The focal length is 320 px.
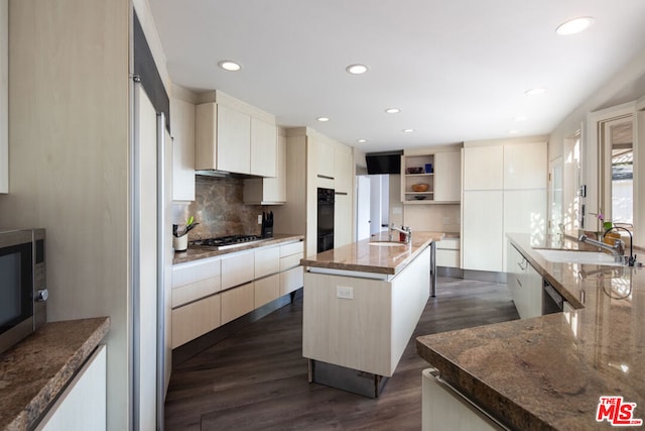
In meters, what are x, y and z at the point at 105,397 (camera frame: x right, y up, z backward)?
(-0.74, -0.62, -1.09)

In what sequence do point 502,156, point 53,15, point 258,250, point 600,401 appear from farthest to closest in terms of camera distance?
point 502,156 > point 258,250 > point 53,15 > point 600,401

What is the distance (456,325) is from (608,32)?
103 inches

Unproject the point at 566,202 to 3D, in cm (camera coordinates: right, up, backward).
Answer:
(296, 16, -386)

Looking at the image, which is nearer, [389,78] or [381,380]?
[381,380]

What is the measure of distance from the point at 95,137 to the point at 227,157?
78.7 inches

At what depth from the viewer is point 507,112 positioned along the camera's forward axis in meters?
3.57

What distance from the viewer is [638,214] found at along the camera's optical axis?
2.54 meters

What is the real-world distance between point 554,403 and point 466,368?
0.16 meters

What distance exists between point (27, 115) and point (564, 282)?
89.4 inches

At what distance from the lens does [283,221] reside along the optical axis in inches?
170

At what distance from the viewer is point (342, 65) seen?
93.8 inches

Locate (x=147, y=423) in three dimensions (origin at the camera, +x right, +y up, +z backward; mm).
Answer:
(-777, -922, -1416)

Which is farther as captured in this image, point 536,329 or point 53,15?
point 53,15

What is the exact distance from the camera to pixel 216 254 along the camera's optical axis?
8.87 feet

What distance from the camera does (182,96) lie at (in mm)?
2857

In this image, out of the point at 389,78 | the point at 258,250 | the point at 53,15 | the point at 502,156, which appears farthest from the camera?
the point at 502,156

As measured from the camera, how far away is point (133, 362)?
117 centimetres

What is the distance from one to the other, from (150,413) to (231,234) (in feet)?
7.87

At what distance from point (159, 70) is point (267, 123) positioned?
5.92 ft

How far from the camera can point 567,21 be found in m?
1.79

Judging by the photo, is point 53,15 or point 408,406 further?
point 408,406

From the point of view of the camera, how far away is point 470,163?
5188mm
